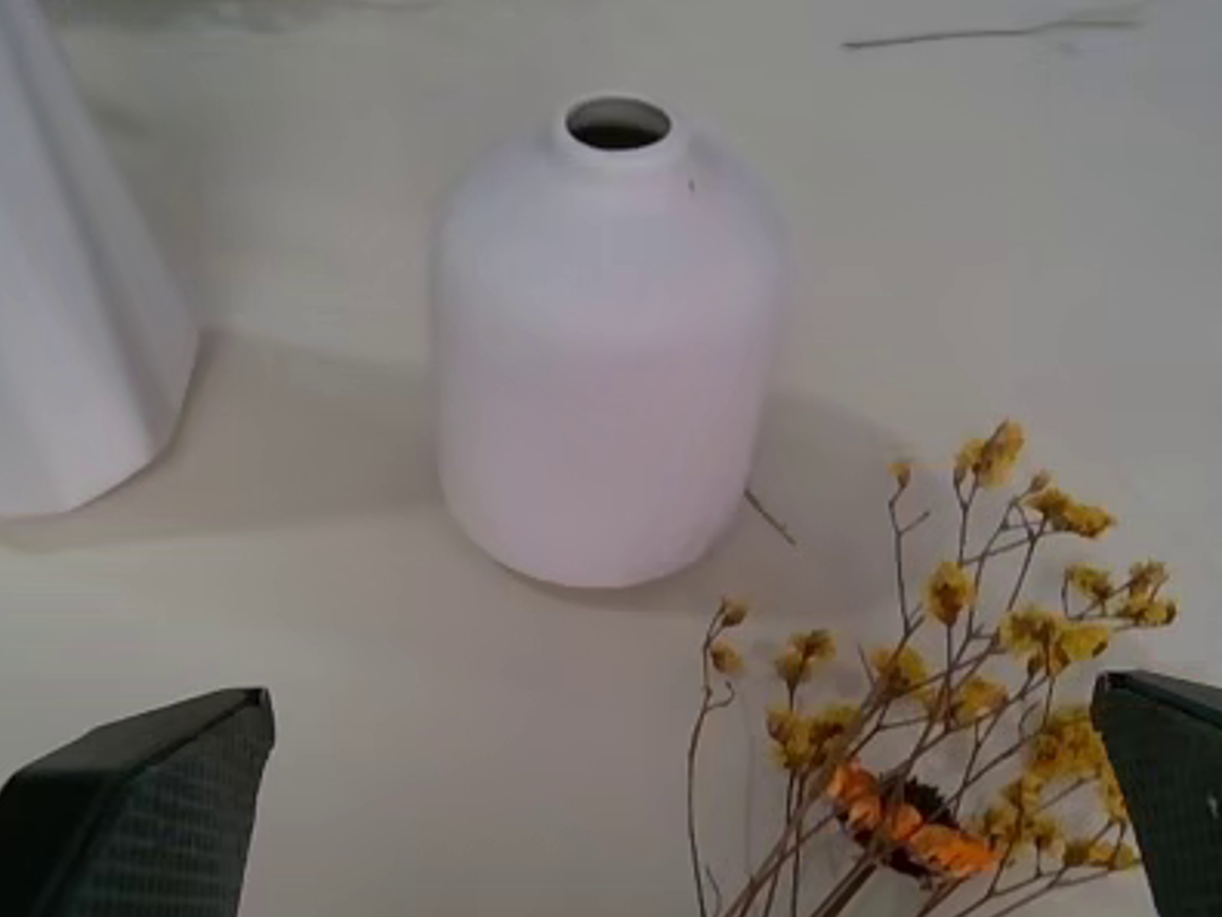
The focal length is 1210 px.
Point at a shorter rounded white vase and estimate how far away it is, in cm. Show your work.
Location: (609, 254)
Edge pixels: (609, 97), (609, 585)
Size in pixels = 585 − 97 = 488 px
True size ≈ 10.3 cm
Depth = focal length × true size / size in pixels = 1210 × 10.3 / 488 = 25.5 cm
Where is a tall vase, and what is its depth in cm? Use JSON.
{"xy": [1, 319], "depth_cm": 25.3}
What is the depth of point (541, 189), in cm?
23.2
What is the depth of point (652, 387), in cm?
24.1
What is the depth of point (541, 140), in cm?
23.5
